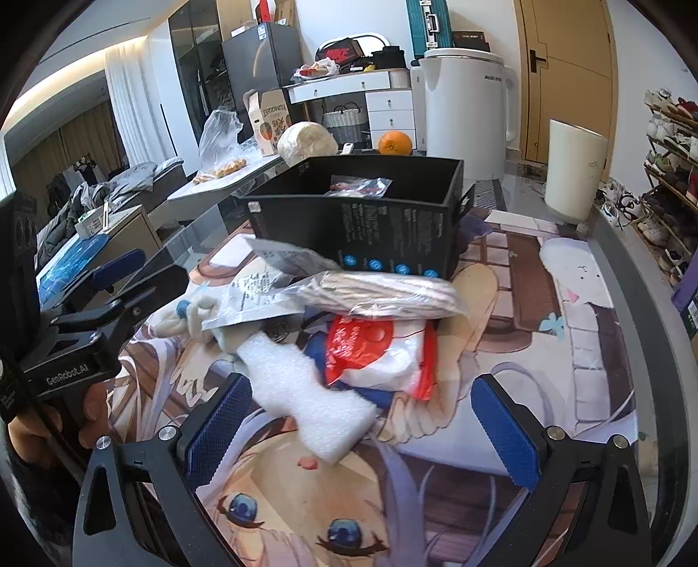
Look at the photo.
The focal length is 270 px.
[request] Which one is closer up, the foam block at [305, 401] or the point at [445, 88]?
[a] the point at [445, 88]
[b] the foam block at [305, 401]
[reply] [b] the foam block at [305, 401]
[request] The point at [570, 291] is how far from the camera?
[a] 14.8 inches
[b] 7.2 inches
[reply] [b] 7.2 inches
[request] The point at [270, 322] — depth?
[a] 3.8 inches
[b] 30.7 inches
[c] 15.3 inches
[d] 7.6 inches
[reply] [d] 7.6 inches
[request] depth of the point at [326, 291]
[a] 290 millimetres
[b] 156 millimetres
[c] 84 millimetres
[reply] [b] 156 millimetres
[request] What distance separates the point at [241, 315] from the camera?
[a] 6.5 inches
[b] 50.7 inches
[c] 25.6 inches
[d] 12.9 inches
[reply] [a] 6.5 inches
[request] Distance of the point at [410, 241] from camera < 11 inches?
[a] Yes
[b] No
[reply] [a] Yes
